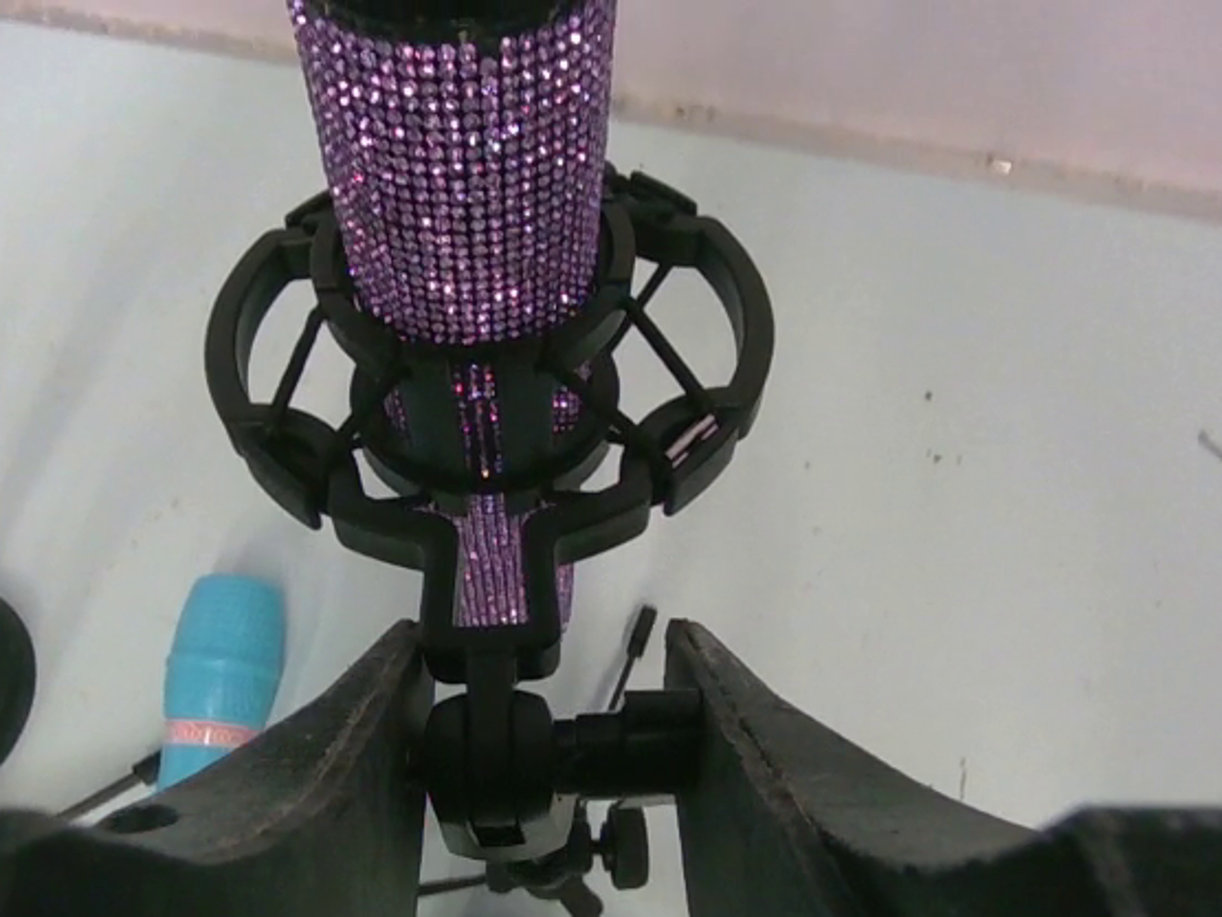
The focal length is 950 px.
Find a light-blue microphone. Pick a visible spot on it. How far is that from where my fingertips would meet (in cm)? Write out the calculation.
Where the fingertips would meet: at (552, 640), depth: about 14.9 cm
Light-blue microphone: at (227, 638), depth: about 38.1 cm
Ahead = object depth - fingertip depth = 38.1 - 14.9 = 23.2 cm
Right of the fingertips: about -13.2 cm
Down from the fingertips: about 2.6 cm
Distance = sqrt(ahead^2 + right^2 + down^2) = sqrt(23.2^2 + (-13.2)^2 + 2.6^2) = 26.8 cm
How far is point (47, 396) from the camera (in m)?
0.476
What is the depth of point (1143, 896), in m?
0.033
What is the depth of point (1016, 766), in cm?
38.7
